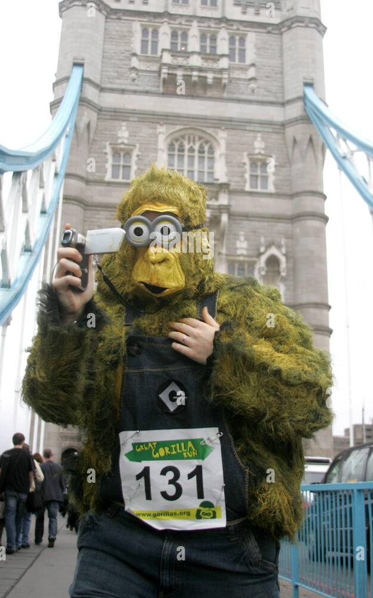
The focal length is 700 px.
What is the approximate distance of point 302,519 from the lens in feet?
6.28

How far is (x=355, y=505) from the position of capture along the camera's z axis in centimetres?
412

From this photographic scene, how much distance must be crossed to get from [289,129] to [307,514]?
18343 millimetres

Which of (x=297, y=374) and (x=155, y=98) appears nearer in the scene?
(x=297, y=374)

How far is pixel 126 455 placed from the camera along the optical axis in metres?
1.84

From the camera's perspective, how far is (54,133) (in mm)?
16168

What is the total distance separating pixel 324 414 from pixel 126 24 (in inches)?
908

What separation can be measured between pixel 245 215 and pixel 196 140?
2967 millimetres

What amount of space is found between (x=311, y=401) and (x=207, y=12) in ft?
78.3

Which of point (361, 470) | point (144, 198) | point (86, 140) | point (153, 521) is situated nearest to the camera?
point (153, 521)

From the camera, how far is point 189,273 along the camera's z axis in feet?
6.63

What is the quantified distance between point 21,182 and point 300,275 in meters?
9.88

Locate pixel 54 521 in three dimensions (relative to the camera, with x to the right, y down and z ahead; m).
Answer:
(-1.52, 2.55, 8.18)

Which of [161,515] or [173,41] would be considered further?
[173,41]

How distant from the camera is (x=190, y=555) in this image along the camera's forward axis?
69.0 inches

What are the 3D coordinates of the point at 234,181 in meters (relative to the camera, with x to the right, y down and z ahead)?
(1.46, -3.55, 21.23)

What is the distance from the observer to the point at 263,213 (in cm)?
2090

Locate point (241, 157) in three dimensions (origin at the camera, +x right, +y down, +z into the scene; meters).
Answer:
(1.69, -4.39, 21.64)

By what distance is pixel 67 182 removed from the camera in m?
20.2

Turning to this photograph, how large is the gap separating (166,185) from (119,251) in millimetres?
250

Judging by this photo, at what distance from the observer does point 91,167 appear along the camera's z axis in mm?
20749

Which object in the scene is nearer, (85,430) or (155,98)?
(85,430)

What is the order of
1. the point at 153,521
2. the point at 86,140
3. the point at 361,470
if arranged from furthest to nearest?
the point at 86,140 > the point at 361,470 > the point at 153,521
